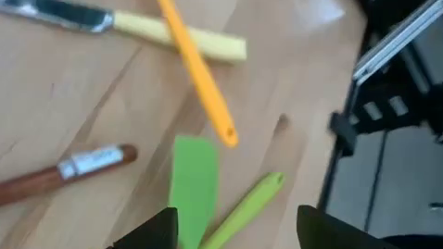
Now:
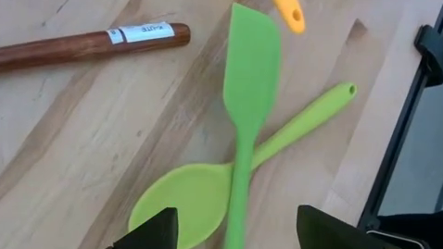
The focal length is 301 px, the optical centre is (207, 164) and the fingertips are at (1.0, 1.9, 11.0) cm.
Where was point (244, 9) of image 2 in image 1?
[186, 140]
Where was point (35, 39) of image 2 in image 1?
out of view
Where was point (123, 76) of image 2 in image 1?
[75, 201]
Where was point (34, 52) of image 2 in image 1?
out of view
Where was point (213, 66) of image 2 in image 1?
[159, 176]
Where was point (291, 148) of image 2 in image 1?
[231, 241]
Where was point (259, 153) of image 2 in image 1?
out of view
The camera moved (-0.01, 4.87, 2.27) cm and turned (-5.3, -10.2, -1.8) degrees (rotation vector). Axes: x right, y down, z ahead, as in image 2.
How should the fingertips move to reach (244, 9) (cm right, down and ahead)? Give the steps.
Same point in image 1: (186, 140)
Lens distortion: small
Corrected for the turn = (186, 140) rotated by (5.3, 10.2, 1.8) degrees = (241, 112)
Parallax in y = 112 - 9 = 103 px
Pixels from centre = 112 - 164 = -52 px
Depth = (focal length * move down - pixels from centre * move ahead) / parallax = (301 * 4.87 - (-52) * 2.27) / 103 = (1465.87 - (-118.04)) / 103 = 1583.91 / 103 = 15.4 cm
Right of the camera = (x - centre x) * depth / focal length = (244 - 207) * 15.4 / 301 = 1.9 cm
Down from the camera = (y - centre y) * depth / focal length = (9 - 164) * 15.4 / 301 = -7.9 cm
Offset = (right, down, depth) - fingertips = (1.9, -7.9, 15.4) - (1.0, 1.9, 11.0) = (0.9, -9.8, 4.4) cm
Is that point where the fingertips would close? no
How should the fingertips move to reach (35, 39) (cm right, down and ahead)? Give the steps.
Same point in image 1: out of view, so can't triangulate
Depth by eye ≈ 13.8 cm
Right of the camera = (x - centre x) * depth / focal length = (35 - 207) * 13.8 / 301 = -7.9 cm
Down from the camera = (y - centre y) * depth / focal length = (39 - 164) * 13.8 / 301 = -5.7 cm
Offset = (right, down, depth) - fingertips = (-7.9, -5.7, 13.8) - (1.0, 1.9, 11.0) = (-8.9, -7.6, 2.8) cm
Is that point where the fingertips would close? no
